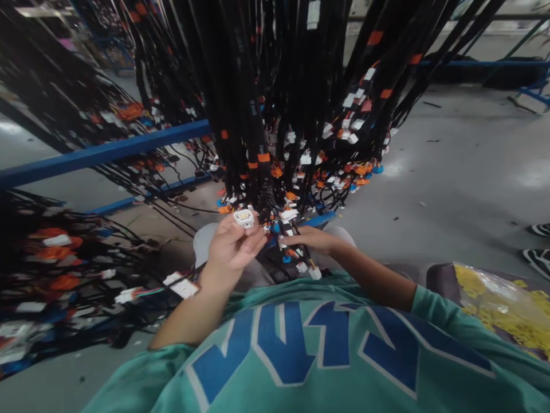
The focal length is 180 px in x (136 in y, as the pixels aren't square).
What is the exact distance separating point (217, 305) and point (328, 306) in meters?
0.145

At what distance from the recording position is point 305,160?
43.3 centimetres

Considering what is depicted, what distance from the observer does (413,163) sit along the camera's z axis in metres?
1.433

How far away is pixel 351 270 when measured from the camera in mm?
311

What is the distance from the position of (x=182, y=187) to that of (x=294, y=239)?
0.901 meters

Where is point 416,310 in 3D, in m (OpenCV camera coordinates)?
(0.191, 0.187, 0.244)

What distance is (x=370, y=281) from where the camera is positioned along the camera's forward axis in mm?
287

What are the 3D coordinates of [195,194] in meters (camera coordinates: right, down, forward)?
(-0.516, -0.105, 1.183)

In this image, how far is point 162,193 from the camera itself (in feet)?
3.409

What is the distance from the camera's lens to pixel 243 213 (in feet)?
0.653

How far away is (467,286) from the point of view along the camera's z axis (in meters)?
0.476

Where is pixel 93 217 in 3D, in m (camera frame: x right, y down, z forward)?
(-0.589, 0.046, 0.583)

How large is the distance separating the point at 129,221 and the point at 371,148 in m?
1.296

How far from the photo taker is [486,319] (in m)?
0.433

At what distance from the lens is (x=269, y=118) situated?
0.380 m
